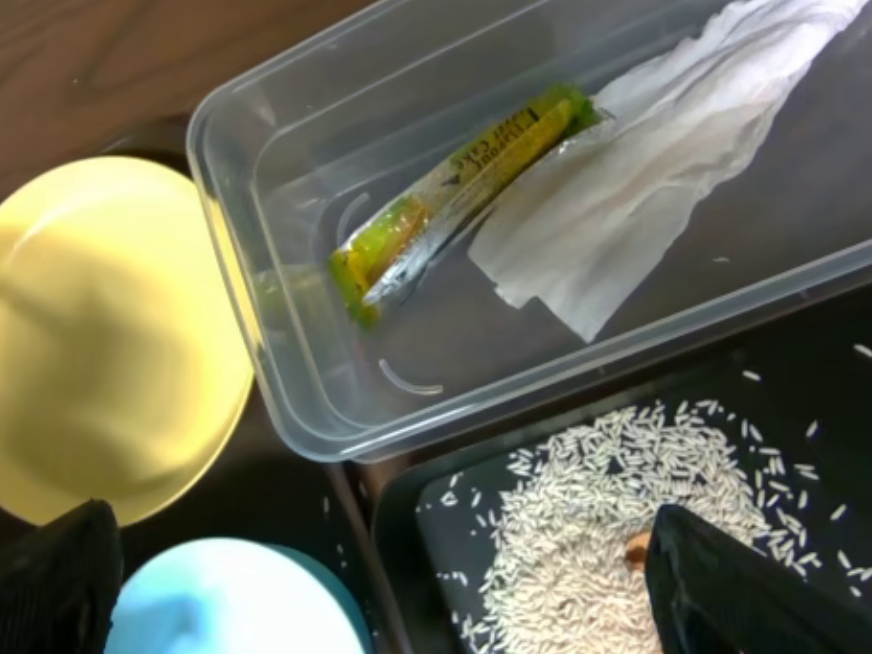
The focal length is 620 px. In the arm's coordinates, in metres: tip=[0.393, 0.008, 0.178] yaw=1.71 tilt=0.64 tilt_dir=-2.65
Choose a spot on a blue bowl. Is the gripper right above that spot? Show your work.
Blue bowl: pixel (192, 614)
Where the gripper would land: (482, 478)
Error right in the picture: about -0.118 m
Error up in the picture: about -0.056 m
Picture right, in the arm's axes = (cos(yaw), sin(yaw)) = (cos(1.71), sin(1.71)) = (-0.139, 0.990)
Picture up, in the arm's axes = (-sin(yaw), cos(yaw)) = (-0.990, -0.139)
Move = error right * picture right + error up * picture up = -0.118 * (-0.139, 0.990) + (-0.056) * (-0.990, -0.139) = (0.072, -0.109) m
Goal = tip + move = (0.393, 0.008) + (0.072, -0.109) = (0.465, -0.101) m
Length of the move = sqrt(0.072^2 + (-0.109)^2) = 0.131 m
Lined up (within 0.02 m)? 0.131 >= 0.02, so no
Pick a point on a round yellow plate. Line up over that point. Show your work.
Round yellow plate: pixel (94, 373)
Where the gripper would land: (482, 478)
Error right in the picture: about -0.198 m
Error up in the picture: about 0.050 m
Picture right, in the arm's axes = (cos(yaw), sin(yaw)) = (cos(1.71), sin(1.71)) = (-0.139, 0.990)
Picture up, in the arm's axes = (-sin(yaw), cos(yaw)) = (-0.990, -0.139)
Move = error right * picture right + error up * picture up = -0.198 * (-0.139, 0.990) + 0.050 * (-0.990, -0.139) = (-0.022, -0.203) m
Goal = tip + move = (0.393, 0.008) + (-0.022, -0.203) = (0.371, -0.195) m
Length of the move = sqrt((-0.022)^2 + (-0.203)^2) = 0.204 m
Already lined up (within 0.02 m)? 0.204 >= 0.02, so no
